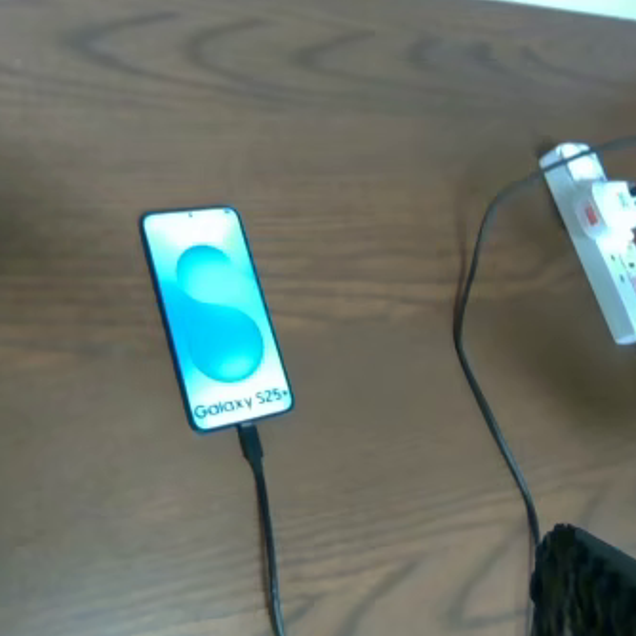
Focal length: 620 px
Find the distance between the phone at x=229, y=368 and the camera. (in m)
0.416 metres
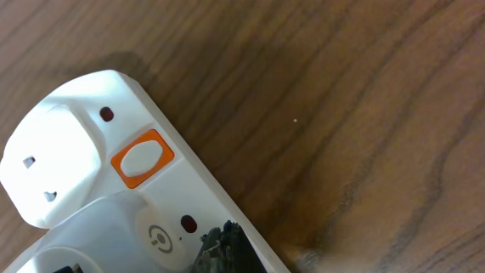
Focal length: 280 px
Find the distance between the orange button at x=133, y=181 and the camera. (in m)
0.105 metres
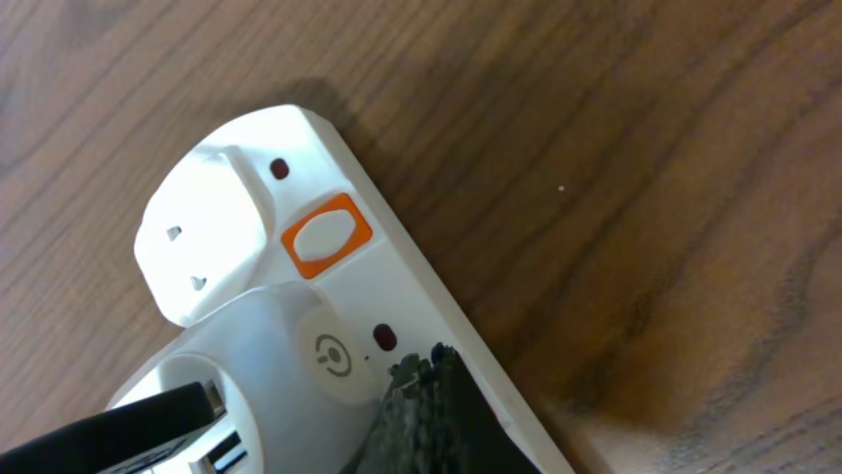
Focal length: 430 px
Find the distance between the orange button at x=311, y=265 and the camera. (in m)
0.111 metres
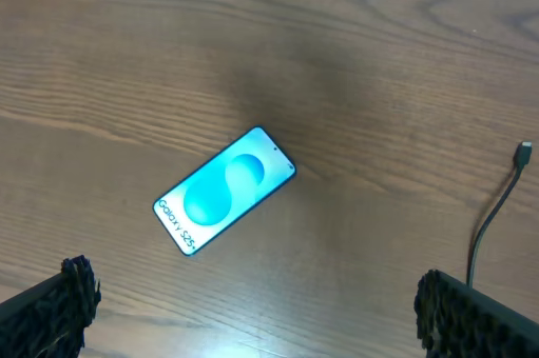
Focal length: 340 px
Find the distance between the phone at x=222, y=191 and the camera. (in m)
0.391 metres
